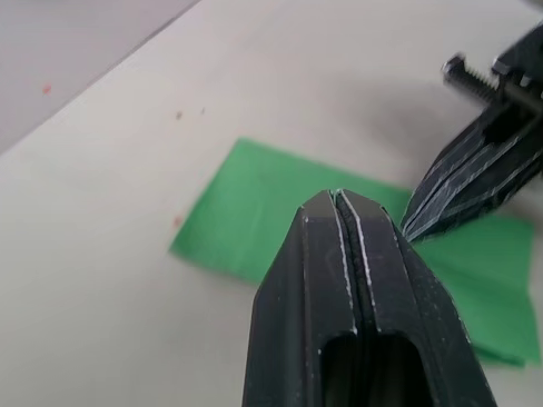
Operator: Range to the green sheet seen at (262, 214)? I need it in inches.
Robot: I'd estimate 7.9 inches.
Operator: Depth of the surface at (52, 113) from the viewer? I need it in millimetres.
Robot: Depth: 250 millimetres.
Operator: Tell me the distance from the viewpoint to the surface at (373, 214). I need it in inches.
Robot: Maybe 3.1 inches.
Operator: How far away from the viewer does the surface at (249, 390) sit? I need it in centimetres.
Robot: Depth: 5.8 centimetres.
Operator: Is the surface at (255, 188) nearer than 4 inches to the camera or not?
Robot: No.
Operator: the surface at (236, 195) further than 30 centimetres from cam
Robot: No.
